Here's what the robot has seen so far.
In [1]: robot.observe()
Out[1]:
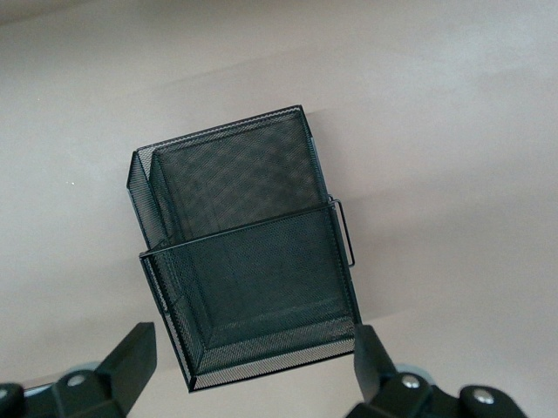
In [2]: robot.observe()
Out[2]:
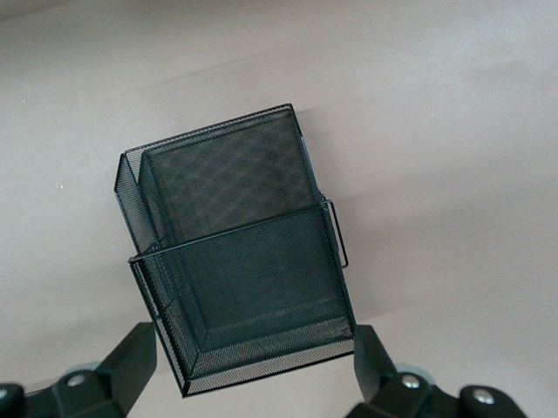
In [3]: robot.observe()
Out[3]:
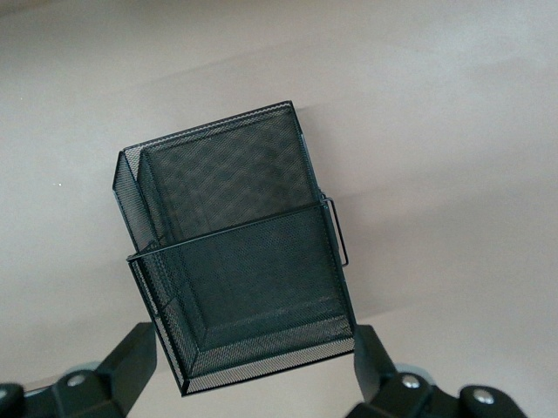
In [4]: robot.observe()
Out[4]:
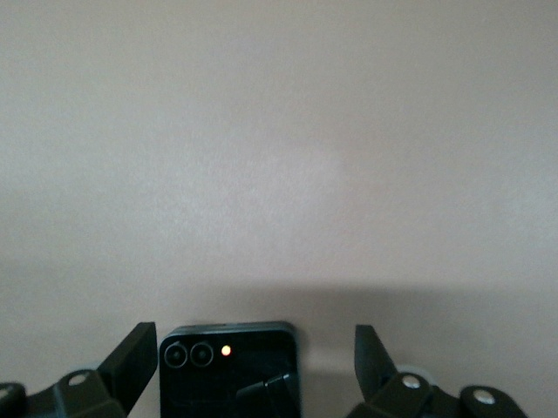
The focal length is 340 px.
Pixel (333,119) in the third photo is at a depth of 52.4 centimetres.
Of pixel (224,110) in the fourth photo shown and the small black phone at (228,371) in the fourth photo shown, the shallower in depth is the small black phone at (228,371) in the fourth photo shown.
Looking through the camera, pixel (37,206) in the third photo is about 54.4 centimetres away.
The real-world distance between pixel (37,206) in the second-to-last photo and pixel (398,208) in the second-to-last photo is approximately 59.0 centimetres.
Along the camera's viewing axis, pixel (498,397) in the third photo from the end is 9.4 centimetres out.
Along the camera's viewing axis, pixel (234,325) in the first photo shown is 57.7 centimetres out.
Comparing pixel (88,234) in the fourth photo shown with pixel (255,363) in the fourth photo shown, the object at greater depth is pixel (88,234) in the fourth photo shown.
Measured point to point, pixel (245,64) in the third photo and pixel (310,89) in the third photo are 10.6 centimetres apart.
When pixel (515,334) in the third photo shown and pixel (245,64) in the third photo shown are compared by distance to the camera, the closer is pixel (245,64) in the third photo shown.
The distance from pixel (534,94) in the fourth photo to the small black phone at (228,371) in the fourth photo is 22.9 centimetres.
